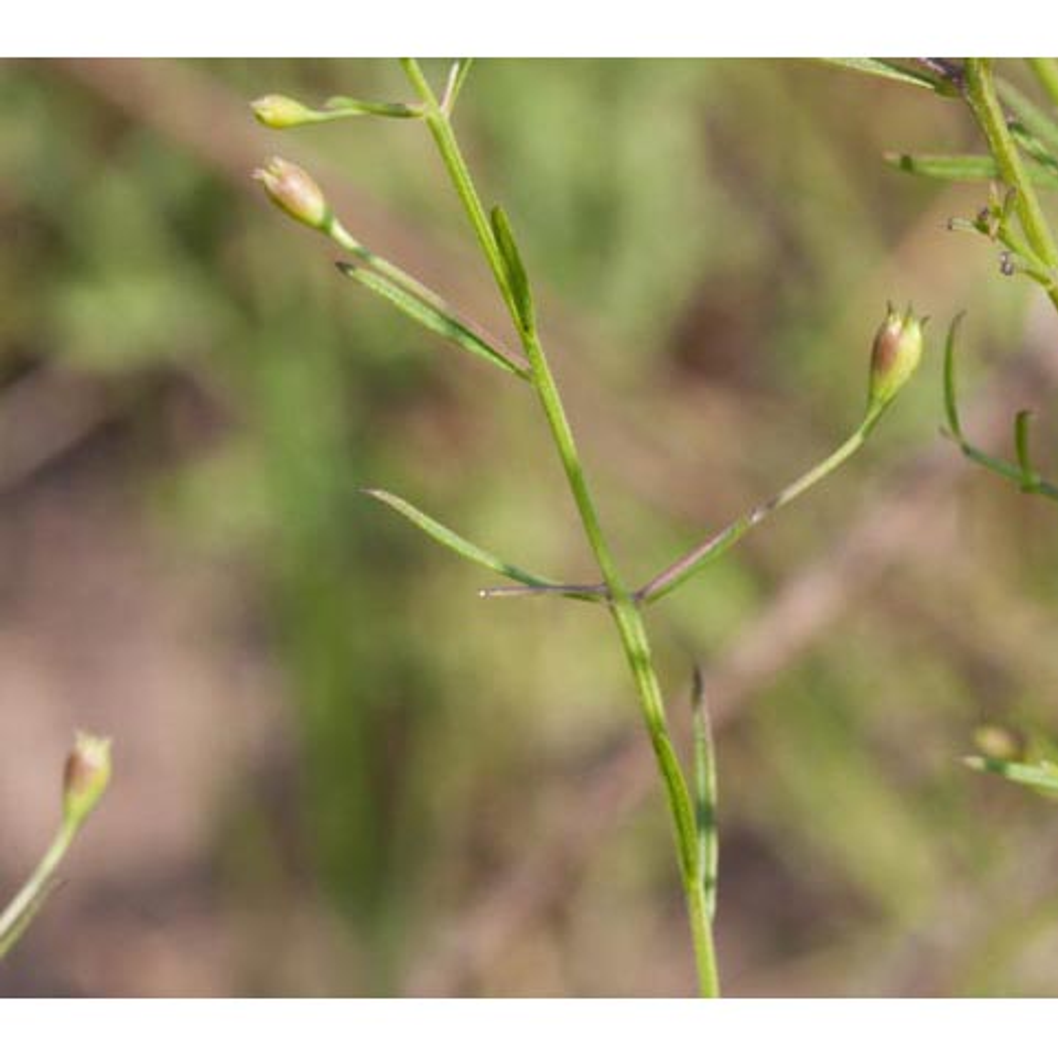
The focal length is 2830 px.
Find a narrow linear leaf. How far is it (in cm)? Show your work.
Location: (706, 792)
Edges: (697, 668), (713, 920)
Span in pixels = sqrt((713 - 697)^2 + (920 - 668)^2) = 253 px
Actual span ≈ 1.8 cm
Distance = focal length * actual span / span in pixels = 2830 * 1.8 / 253 = 20.1 cm
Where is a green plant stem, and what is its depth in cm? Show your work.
Location: (596, 543)
Edges: (411, 60), (715, 992)
Span in pixels = sqrt((715 - 411)^2 + (992 - 60)^2) = 980 px
Actual span ≈ 6.7 cm
Distance = focal length * actual span / span in pixels = 2830 * 6.7 / 980 = 19.3 cm
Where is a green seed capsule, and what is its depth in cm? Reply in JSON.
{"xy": [893, 355], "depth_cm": 19.7}
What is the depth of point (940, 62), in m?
0.193
